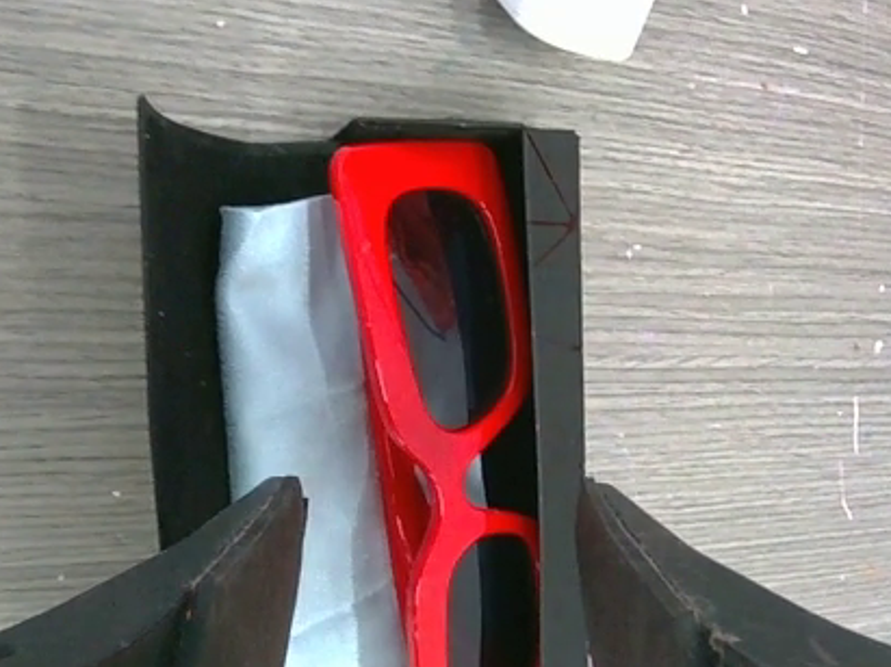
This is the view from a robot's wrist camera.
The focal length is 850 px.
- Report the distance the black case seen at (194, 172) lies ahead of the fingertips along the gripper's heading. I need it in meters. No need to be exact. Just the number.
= 0.04
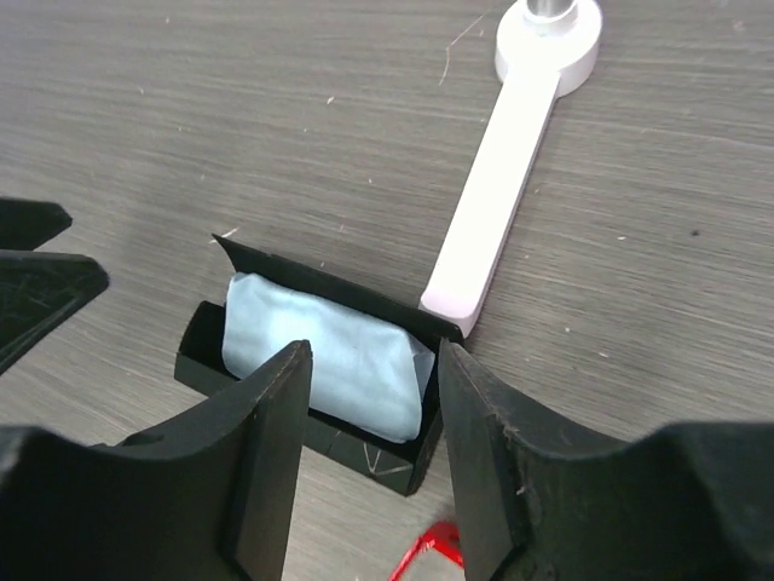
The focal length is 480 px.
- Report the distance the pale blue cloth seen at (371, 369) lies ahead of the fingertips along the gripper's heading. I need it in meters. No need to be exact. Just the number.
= 0.06
